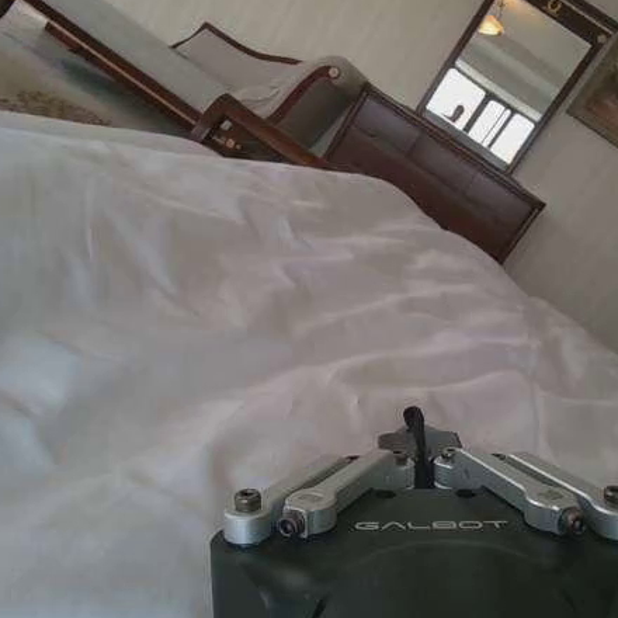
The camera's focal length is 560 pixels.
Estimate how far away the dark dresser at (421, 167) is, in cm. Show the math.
Physical size ≈ 112.8 cm
Endpoints: (344, 119), (523, 231)
Apparent size = √((523 - 344)² + (231 - 119)²) = 211 px
Depth = focal length × physical size / apparent size = 560 × 112.8 / 211 = 299.4 cm
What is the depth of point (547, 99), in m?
3.191
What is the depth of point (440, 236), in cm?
127.5
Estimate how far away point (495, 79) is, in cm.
321.3
